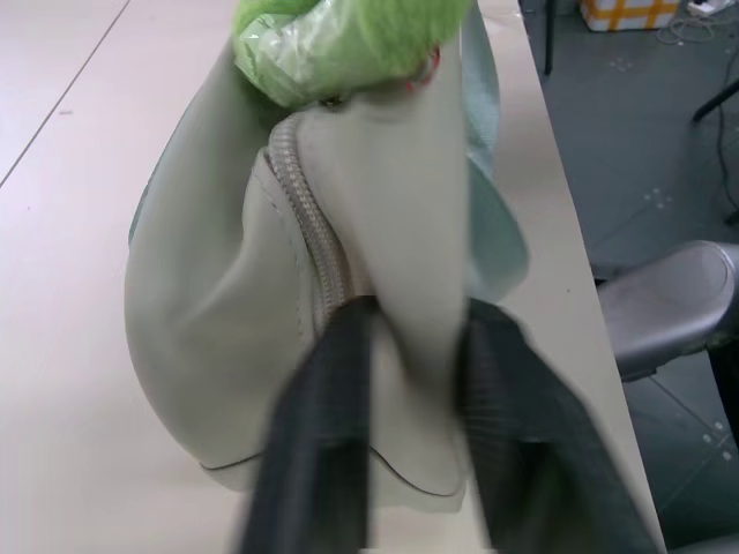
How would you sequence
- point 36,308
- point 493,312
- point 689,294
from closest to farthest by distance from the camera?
point 493,312 < point 36,308 < point 689,294

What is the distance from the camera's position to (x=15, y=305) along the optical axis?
0.844 feet

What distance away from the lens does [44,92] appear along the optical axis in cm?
38.0

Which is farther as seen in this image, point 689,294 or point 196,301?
point 689,294

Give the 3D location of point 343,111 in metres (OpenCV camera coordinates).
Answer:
(-0.005, -0.033, 0.088)

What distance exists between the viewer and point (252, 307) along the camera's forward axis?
3.95 inches

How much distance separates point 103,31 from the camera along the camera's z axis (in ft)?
1.424

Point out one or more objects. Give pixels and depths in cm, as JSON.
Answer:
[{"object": "zipper", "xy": [308, 219], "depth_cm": 9.2}]

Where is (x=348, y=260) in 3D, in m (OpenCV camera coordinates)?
(-0.004, -0.004, 0.095)

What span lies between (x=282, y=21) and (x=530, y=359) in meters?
0.083

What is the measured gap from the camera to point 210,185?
104 mm

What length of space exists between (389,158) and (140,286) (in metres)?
0.059

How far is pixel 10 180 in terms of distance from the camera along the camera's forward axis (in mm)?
319

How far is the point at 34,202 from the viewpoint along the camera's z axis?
30.5 centimetres

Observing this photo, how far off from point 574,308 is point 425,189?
0.611 ft

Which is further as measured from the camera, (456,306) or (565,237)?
(565,237)

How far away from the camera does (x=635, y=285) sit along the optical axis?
17.14 inches

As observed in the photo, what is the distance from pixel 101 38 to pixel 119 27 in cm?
2.4
